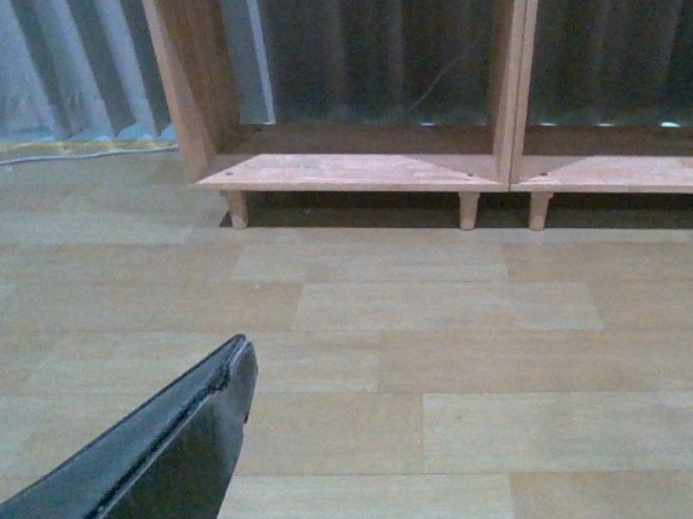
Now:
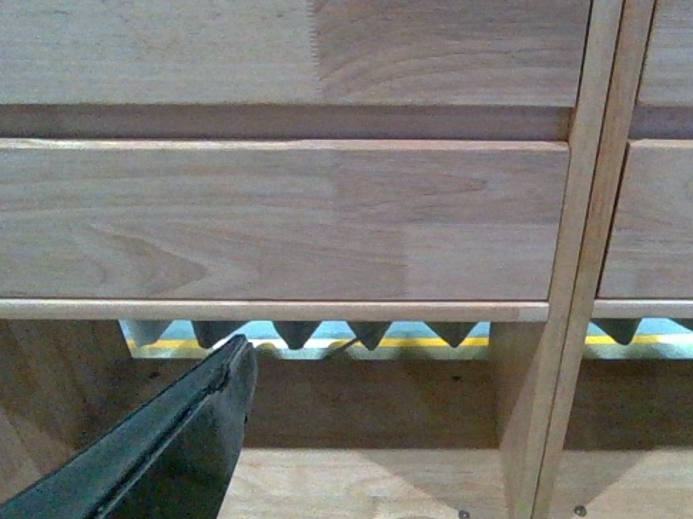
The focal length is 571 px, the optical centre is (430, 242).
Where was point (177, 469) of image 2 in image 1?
on the gripper
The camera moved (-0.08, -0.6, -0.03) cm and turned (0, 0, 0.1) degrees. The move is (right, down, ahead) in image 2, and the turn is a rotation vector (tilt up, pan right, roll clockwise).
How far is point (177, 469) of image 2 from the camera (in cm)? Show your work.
In image 1: it moves with the camera, so can't triangulate
Depth ≈ 7.6 cm
